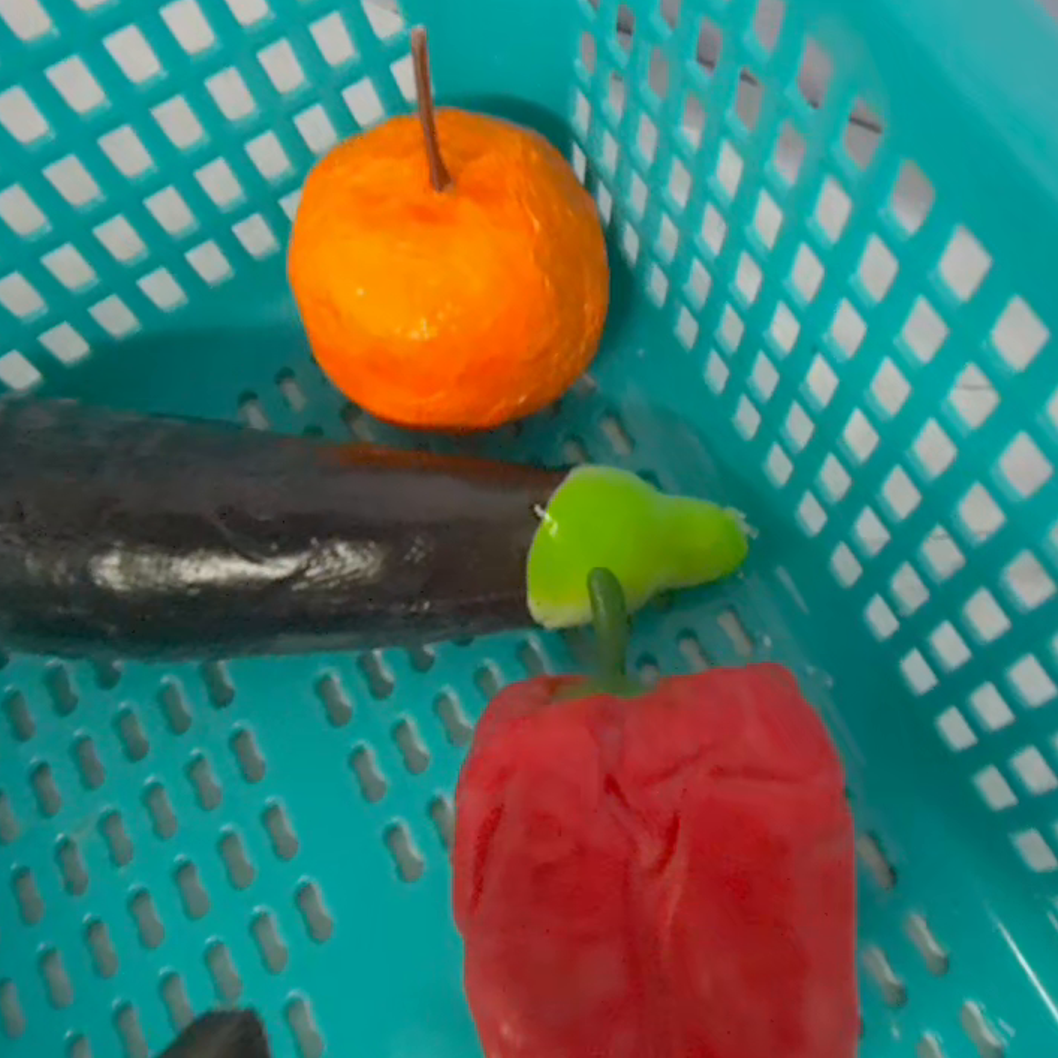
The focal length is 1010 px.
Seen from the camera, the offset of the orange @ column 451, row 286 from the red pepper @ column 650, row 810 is 3 centimeters to the left, 7 centimeters up and 4 centimeters forward.
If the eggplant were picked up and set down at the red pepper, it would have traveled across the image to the right.
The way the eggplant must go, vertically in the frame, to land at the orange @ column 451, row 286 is up.
